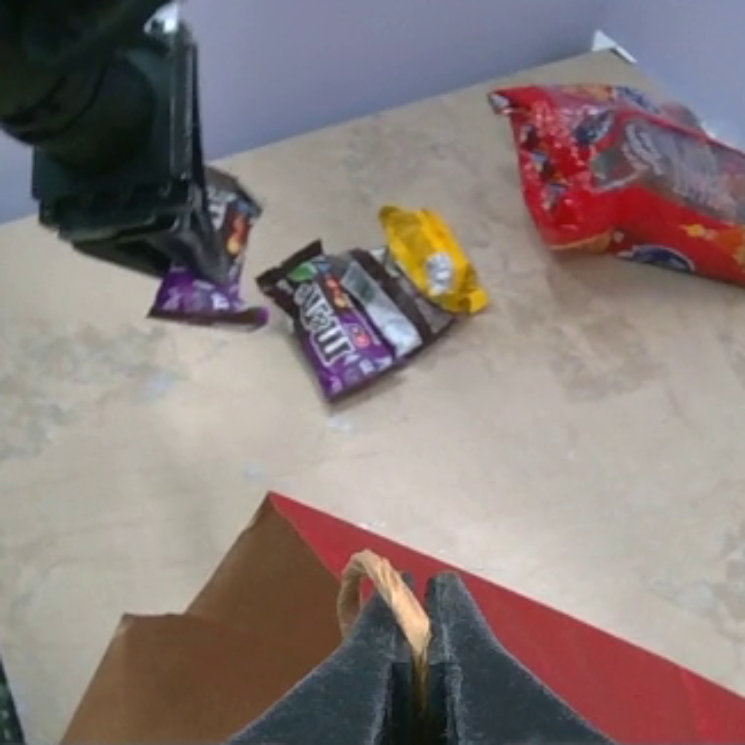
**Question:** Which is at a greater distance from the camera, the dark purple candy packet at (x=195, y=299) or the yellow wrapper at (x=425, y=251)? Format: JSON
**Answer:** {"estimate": "yellow wrapper"}

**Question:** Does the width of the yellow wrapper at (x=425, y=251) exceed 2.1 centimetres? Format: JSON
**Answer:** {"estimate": true}

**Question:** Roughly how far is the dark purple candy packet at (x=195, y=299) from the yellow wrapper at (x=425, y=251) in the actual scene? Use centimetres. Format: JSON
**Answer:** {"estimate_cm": 25.9}

